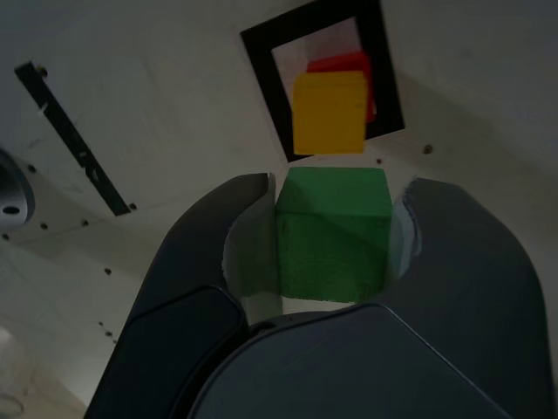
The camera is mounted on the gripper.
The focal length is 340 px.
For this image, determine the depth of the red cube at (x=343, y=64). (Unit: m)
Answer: 0.236m.
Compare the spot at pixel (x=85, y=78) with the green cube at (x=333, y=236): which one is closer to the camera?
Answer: The green cube at (x=333, y=236).
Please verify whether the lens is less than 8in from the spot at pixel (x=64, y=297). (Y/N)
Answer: N.
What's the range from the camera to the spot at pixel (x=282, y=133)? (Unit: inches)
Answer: 11.0in.
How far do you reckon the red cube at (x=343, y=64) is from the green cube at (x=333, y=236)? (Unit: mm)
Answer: 173mm.
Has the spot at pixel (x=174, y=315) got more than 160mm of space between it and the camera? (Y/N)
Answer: N.
